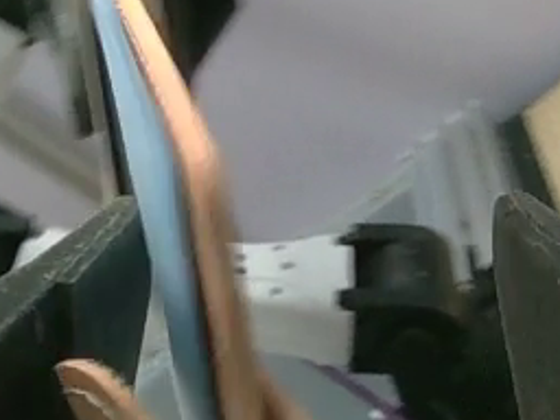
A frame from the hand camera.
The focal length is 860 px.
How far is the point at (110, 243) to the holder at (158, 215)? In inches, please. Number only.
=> 0.3
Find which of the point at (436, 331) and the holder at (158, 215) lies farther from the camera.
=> point at (436, 331)
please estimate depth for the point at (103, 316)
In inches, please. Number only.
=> 4.7
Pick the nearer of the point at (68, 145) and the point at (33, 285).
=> point at (33, 285)
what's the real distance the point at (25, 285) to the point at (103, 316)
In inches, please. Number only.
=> 0.6
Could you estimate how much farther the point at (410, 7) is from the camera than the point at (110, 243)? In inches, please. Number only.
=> 23.4
